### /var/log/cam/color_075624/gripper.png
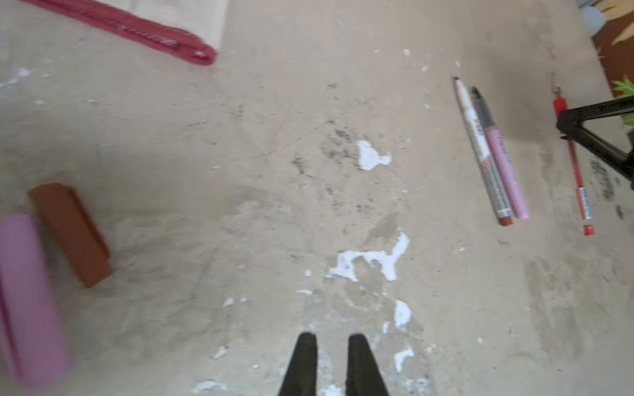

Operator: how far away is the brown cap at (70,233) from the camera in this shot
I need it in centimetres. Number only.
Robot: 14.6
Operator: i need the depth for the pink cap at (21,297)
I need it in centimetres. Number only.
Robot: 13.5
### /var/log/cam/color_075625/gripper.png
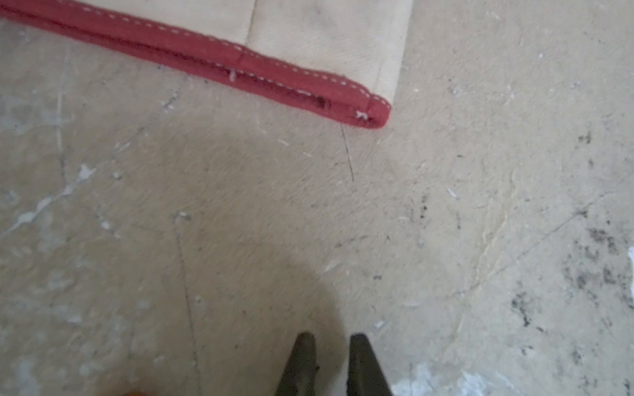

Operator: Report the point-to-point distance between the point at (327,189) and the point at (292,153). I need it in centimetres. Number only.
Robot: 1.5
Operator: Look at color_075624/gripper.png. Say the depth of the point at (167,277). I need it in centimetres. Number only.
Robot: 16.9
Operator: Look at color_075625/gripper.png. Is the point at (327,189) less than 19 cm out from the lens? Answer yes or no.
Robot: Yes.
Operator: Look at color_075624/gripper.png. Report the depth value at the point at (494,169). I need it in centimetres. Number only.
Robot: 30.8
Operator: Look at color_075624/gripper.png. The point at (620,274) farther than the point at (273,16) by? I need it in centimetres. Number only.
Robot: 17.5
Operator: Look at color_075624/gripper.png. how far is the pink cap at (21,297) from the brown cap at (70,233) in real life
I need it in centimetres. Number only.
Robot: 2.4
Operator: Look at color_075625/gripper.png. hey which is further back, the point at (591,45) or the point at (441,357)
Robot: point at (591,45)
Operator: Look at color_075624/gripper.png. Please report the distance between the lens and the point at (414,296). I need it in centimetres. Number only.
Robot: 24.1
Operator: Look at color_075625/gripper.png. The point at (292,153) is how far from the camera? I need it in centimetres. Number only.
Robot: 10.6
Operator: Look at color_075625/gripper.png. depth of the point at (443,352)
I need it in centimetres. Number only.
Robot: 11.2
